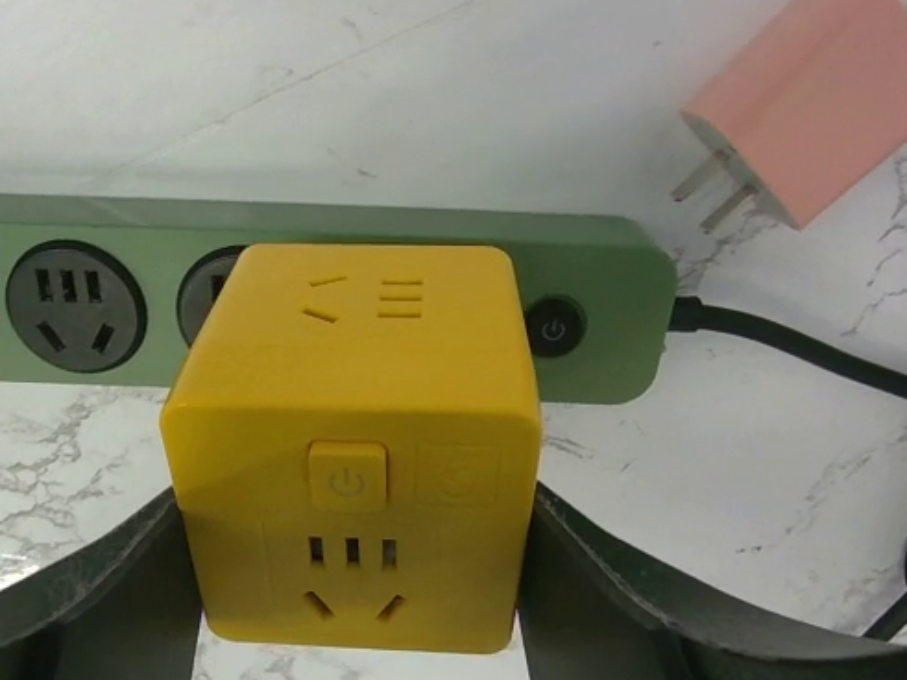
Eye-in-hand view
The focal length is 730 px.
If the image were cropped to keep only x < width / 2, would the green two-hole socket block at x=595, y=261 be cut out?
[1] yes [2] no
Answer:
[1]
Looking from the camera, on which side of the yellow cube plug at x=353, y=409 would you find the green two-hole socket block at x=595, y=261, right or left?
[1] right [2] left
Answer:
[1]
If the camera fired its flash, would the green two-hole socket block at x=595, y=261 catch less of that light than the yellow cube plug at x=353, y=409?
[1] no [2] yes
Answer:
[2]
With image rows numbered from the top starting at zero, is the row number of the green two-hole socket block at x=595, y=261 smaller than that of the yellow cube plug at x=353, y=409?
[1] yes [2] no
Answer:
[1]
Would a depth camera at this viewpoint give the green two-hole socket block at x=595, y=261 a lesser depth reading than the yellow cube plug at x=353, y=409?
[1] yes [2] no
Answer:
[2]
